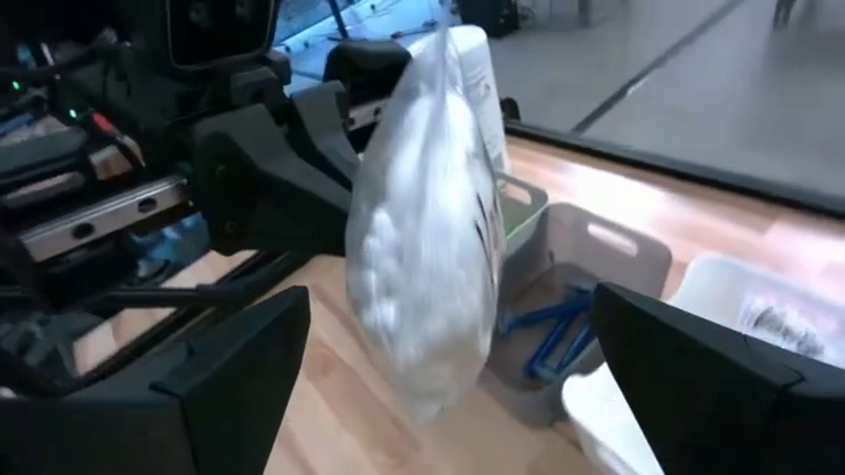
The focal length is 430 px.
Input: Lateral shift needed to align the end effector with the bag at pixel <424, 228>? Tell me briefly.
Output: Estimate: 9 mm left.
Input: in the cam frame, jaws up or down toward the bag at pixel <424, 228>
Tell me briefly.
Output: Up, as the camera sees it.
